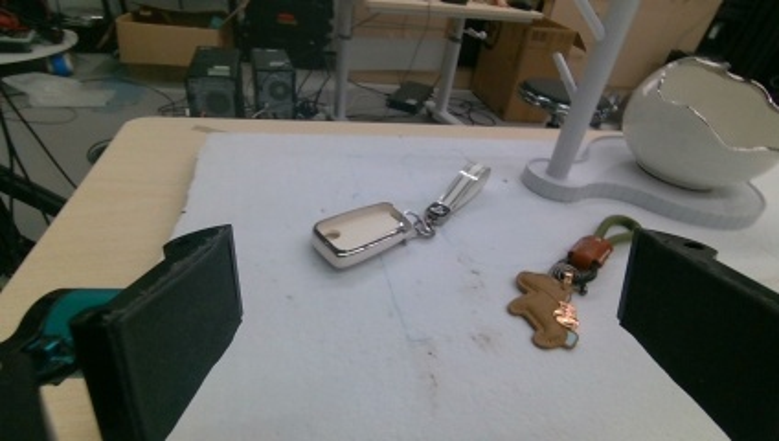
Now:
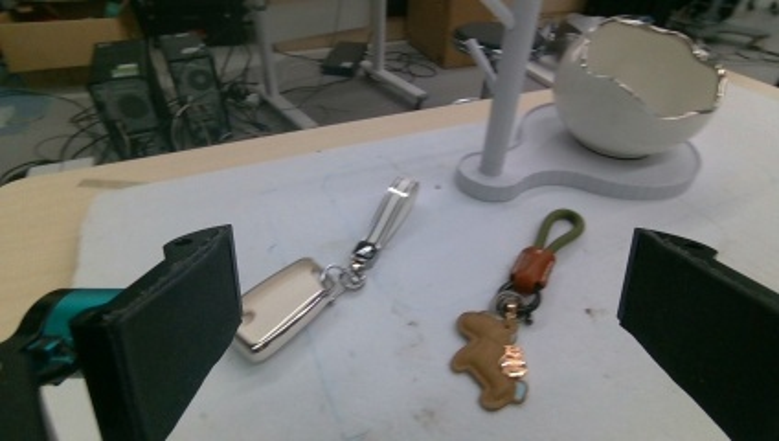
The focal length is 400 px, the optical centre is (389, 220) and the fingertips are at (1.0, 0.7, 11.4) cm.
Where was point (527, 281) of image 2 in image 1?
[585, 258]
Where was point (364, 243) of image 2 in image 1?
[438, 204]
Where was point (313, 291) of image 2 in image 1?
[391, 227]
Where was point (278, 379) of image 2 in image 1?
[354, 286]
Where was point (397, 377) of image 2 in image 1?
[459, 307]
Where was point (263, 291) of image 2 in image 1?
[347, 220]
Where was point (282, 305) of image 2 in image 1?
[363, 233]
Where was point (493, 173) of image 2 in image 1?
[559, 177]
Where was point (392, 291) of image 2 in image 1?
[458, 246]
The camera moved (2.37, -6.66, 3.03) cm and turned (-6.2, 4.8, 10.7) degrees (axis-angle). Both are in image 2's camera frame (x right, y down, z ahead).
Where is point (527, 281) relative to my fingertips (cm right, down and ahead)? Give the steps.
Same point in image 1: (585, 258)
Lens distortion: small
With the camera's turn undone = (585, 258) rotated by (6.2, -4.8, -10.7) degrees = (545, 182)
Disparity in y = 182 − 281 = -99 px
Pixels from centre = 182 − 220 = -38 px
Depth = (focal length × move down − pixels from centre × move ahead) ÷ disparity = (400 × (-6.66) − (-38) × 3.03) ÷ (-99) = (-2664 − (-115.14)) ÷ (-99) = -2548.86 ÷ (-99) = 25.7 cm
Right of the camera = (x − centre x) × depth ÷ focal length = (527 − 389) × 25.7 ÷ 400 = 8.9 cm
Down from the camera = (y − centre y) × depth ÷ focal length = (281 − 220) × 25.7 ÷ 400 = 3.9 cm
Offset = (right, down, depth) − fingertips = (8.9, 3.9, 25.7) − (1.0, 0.7, 11.4) = (7.9, 3.2, 14.3) cm
Between the fingers? no
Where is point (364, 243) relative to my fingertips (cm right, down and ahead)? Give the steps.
Same point in image 1: (438, 204)
Lens distortion: small
With the camera's turn undone = (438, 204) rotated by (6.2, -4.8, -10.7) degrees = (397, 155)
Disparity in y = 155 − 243 = -88 px
Pixels from centre = 155 − 220 = -65 px
Depth = (focal length × move down − pixels from centre × move ahead) ÷ disparity = (400 × (-6.66) − (-65) × 3.03) ÷ (-88) = (-2664 − (-196.95)) ÷ (-88) = -2467.05 ÷ (-88) = 28.0 cm
Right of the camera = (x − centre x) × depth ÷ focal length = (364 − 389) × 28.0 ÷ 400 = -1.8 cm
Down from the camera = (y − centre y) × depth ÷ focal length = (243 − 220) × 28.0 ÷ 400 = 1.6 cm
Offset = (right, down, depth) − fingertips = (-1.8, 1.6, 28.0) − (1.0, 0.7, 11.4) = (-2.8, 0.9, 16.6) cm
Between the fingers? no
